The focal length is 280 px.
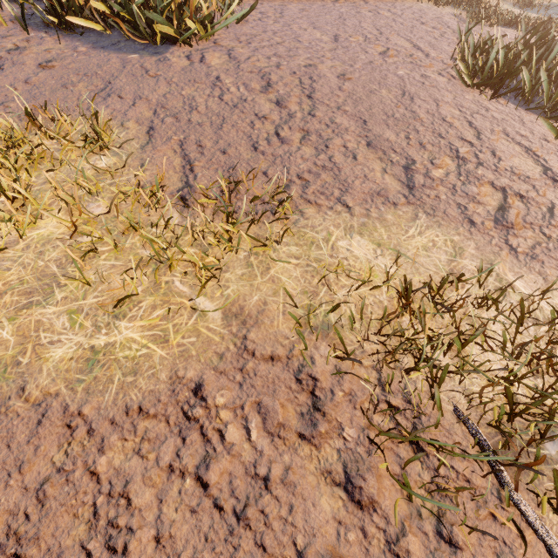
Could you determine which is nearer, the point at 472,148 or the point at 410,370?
the point at 410,370

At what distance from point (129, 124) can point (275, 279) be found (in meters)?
3.38

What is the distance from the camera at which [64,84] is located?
4.37 meters

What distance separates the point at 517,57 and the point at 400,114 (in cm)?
353

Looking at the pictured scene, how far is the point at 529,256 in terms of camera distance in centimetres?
317

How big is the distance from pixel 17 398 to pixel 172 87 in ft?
15.7

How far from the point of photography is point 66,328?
225cm

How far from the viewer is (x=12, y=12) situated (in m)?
4.73

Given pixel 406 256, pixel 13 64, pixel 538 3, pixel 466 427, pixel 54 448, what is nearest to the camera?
pixel 54 448

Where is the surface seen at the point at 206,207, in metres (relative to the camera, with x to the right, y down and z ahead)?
(-0.88, -0.87, 3.38)

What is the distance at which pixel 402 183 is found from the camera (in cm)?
379

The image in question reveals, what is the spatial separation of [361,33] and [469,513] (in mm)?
9402

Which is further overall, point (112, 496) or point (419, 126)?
point (419, 126)

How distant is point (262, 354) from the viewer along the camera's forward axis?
7.57 ft

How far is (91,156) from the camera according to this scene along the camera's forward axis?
370cm

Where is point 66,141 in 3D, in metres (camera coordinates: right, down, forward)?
(-2.75, -1.78, 3.61)

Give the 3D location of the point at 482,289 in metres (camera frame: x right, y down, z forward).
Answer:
(2.13, 0.10, 2.92)

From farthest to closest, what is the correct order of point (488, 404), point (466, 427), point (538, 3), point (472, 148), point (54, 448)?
point (538, 3)
point (472, 148)
point (488, 404)
point (466, 427)
point (54, 448)

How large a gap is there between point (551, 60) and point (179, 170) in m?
7.31

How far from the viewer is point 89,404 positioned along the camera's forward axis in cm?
191

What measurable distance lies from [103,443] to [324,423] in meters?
1.46

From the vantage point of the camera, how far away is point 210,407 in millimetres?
1991

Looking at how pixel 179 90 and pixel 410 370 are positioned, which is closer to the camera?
pixel 410 370
